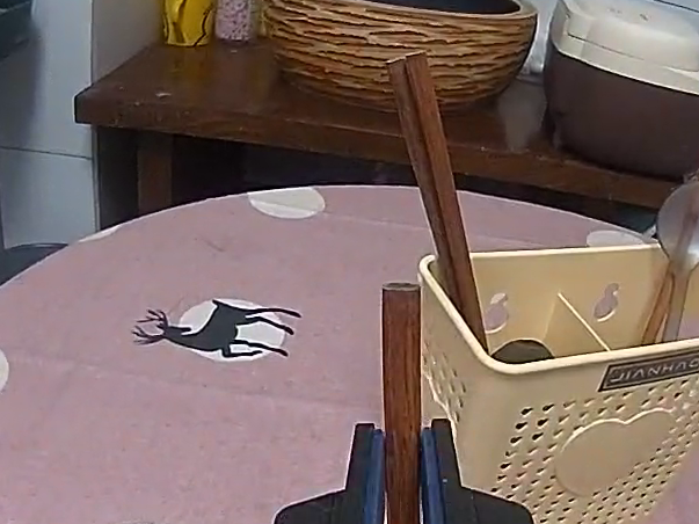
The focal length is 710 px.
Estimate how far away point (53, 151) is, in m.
0.933
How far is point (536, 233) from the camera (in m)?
0.664
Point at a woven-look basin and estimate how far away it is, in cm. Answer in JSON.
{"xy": [333, 26], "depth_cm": 82.9}
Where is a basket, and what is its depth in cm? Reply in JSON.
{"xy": [590, 434], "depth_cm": 26.3}
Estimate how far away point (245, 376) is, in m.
0.432
